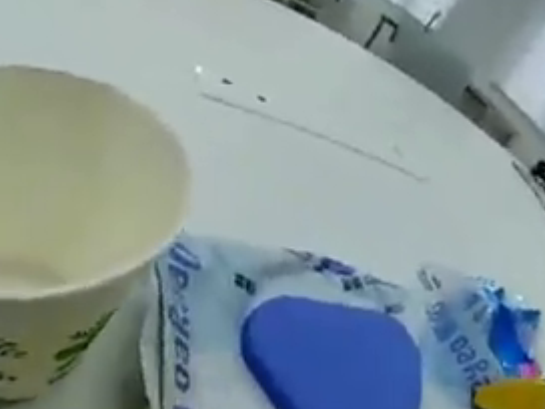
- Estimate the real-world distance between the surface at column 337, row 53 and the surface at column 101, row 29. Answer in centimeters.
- About 51.1 centimetres.
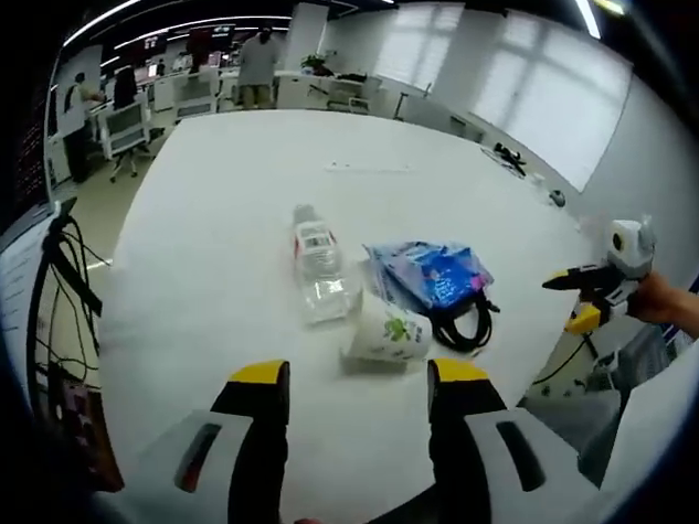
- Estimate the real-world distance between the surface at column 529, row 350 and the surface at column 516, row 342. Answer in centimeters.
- About 3.9 centimetres.
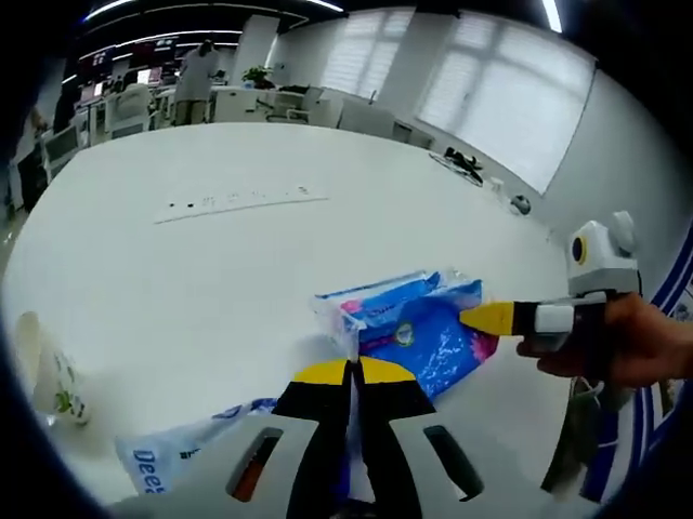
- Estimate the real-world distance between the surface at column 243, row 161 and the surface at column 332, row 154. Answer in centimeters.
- About 27.3 centimetres.
